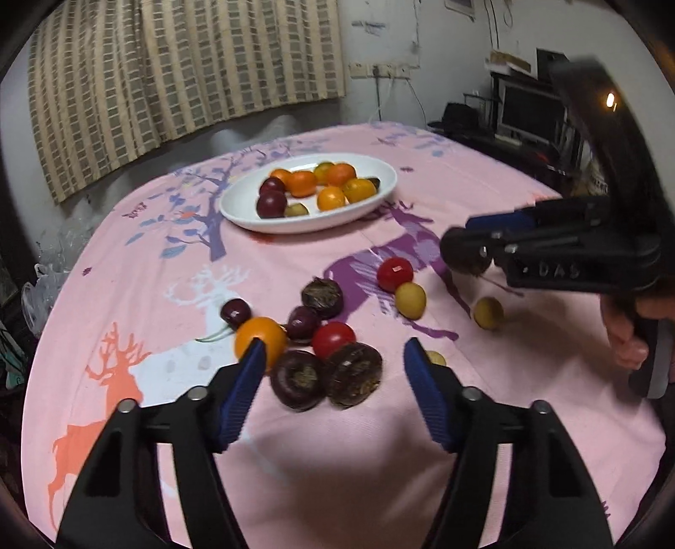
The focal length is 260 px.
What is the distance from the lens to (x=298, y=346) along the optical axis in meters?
0.19

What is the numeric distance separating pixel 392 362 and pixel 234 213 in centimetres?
27.5

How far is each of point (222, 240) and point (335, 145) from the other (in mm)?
407

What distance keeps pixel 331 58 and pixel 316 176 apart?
82.9 centimetres

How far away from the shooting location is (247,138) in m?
0.97

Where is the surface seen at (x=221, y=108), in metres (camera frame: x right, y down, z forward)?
(-0.455, -0.684, 0.816)

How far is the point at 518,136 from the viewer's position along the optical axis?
41.44 inches

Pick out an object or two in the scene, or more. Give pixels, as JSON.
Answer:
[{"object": "white plate", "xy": [236, 209]}, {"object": "dark water chestnut", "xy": [466, 254]}, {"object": "monitor", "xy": [532, 110]}]

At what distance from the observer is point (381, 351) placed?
180 millimetres

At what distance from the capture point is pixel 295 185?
34.9cm

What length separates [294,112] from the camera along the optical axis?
97.4 cm

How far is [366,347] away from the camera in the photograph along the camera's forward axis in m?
0.14

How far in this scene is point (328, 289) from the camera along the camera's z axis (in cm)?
20.9

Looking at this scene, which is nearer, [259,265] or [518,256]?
[518,256]

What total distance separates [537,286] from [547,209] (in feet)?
0.31

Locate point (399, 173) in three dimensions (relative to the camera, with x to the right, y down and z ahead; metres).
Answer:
(0.114, -0.182, 0.420)

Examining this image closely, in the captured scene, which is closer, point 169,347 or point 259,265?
point 169,347

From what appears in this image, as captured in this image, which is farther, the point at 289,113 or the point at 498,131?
the point at 498,131
